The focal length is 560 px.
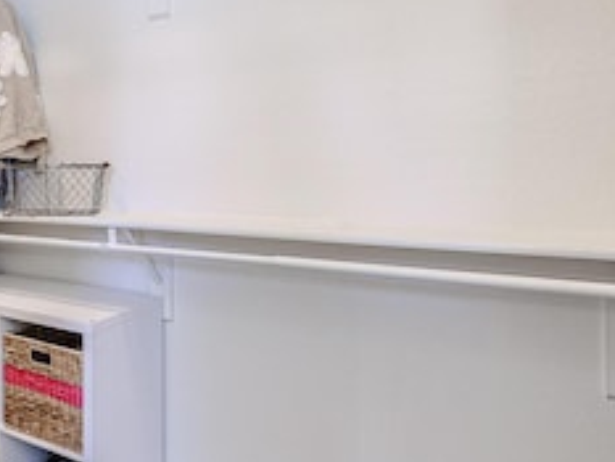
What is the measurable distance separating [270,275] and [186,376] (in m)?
0.43

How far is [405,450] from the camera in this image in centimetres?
155

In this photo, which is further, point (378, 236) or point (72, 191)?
point (72, 191)

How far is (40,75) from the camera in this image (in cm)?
172

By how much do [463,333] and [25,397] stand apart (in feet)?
3.80

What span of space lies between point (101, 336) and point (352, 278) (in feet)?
2.22

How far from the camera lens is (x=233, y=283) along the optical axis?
5.40 feet

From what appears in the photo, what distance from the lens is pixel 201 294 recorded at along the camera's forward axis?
1675mm

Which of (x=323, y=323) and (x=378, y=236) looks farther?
(x=323, y=323)

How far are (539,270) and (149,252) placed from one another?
36.5 inches

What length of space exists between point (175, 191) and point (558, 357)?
3.29 feet

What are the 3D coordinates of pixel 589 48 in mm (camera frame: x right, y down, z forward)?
(536, -391, 1329)

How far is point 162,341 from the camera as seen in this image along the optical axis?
5.67 ft

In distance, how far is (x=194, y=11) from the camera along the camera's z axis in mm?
1551

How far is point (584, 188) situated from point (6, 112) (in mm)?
1483

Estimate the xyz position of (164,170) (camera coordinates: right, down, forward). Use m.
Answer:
(-0.46, -0.19, 1.64)

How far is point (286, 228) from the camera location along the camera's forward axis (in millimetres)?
1356

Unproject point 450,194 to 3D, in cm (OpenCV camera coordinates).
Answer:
(29, -10, 144)

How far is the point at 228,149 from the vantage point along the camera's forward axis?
61.9 inches

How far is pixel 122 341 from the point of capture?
5.00 feet
